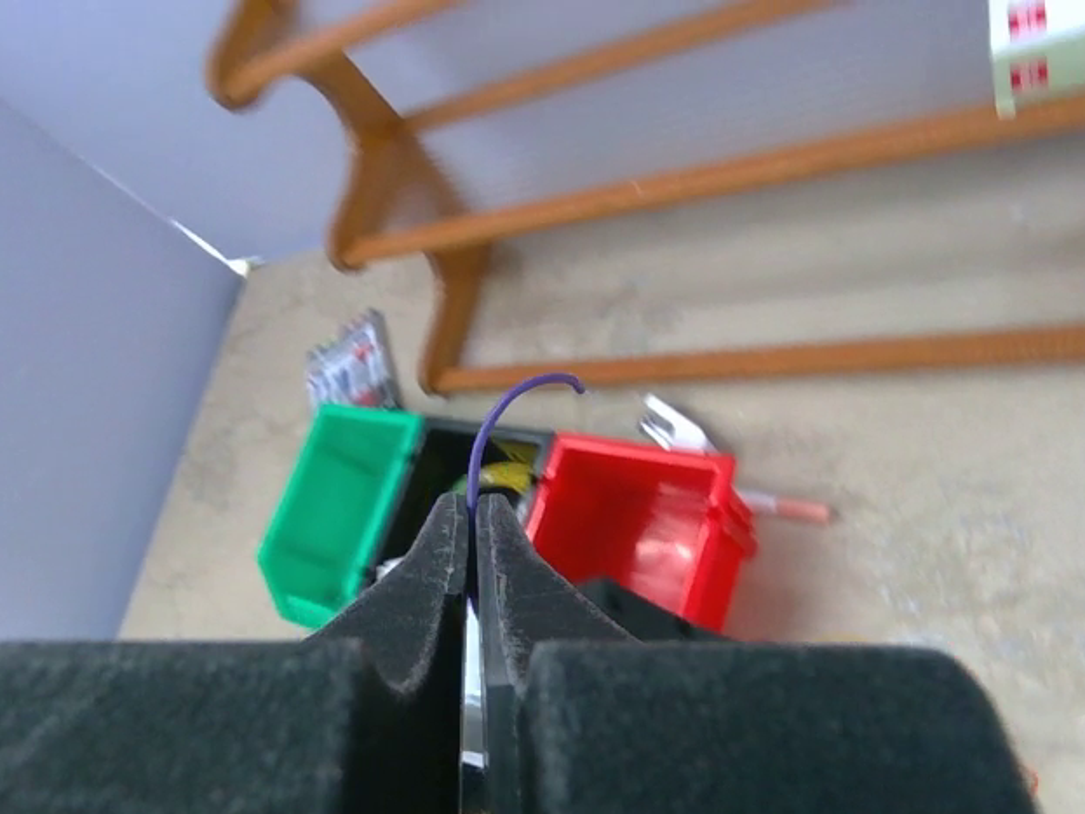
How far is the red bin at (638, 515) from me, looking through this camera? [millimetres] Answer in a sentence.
Looking through the camera, the red bin at (638, 515) is about 525 millimetres away.

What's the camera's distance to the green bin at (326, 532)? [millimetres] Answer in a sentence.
From where the picture was taken, the green bin at (326, 532) is about 632 millimetres away.

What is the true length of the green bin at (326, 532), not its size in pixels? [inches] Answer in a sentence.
Tip to tip, the green bin at (326, 532) measures about 7.3 inches.

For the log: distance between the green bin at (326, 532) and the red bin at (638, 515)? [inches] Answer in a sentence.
The distance from the green bin at (326, 532) to the red bin at (638, 515) is 10.3 inches.

